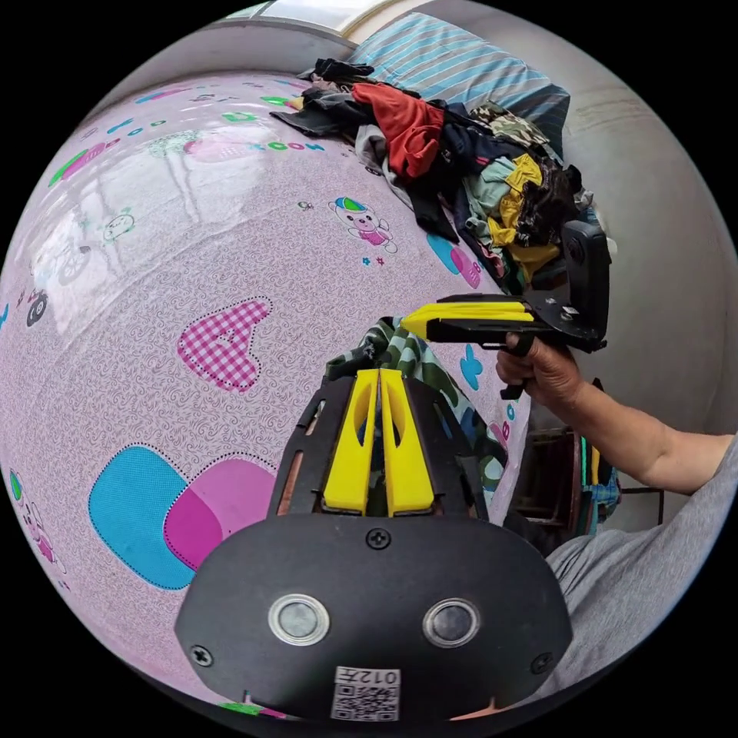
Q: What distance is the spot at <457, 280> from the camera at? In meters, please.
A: 0.510 m
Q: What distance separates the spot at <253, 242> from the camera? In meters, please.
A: 0.227 m
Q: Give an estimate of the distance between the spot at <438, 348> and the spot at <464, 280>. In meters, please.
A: 0.294 m
